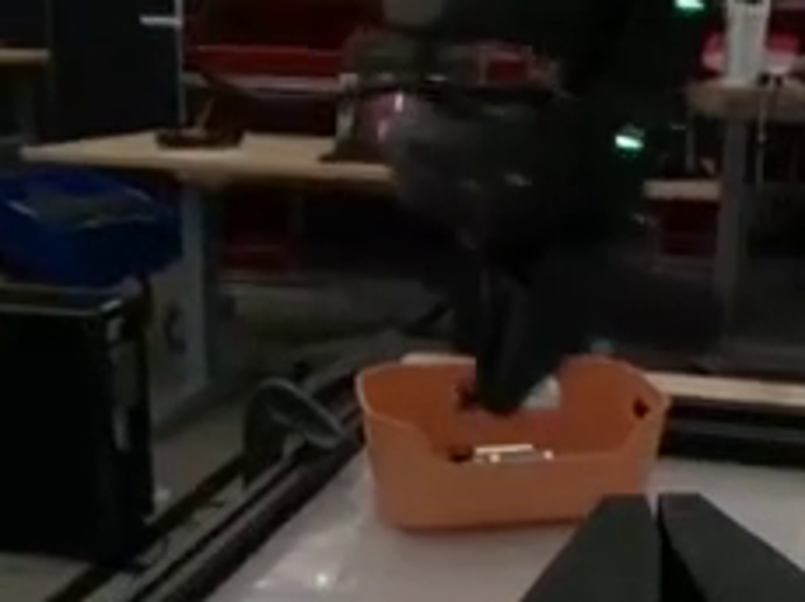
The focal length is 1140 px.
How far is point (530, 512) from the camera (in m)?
0.56
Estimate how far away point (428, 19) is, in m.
0.40
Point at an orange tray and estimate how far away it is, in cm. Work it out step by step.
Location: (449, 491)
Edge pixels: (370, 447), (660, 441)
Span in pixels = √((660 − 370)² + (447 − 441)²) = 290 px
True span ≈ 14.6 cm
Depth = focal length × true span / span in pixels = 1140 × 14.6 / 290 = 57.4 cm
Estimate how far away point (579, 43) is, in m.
0.42
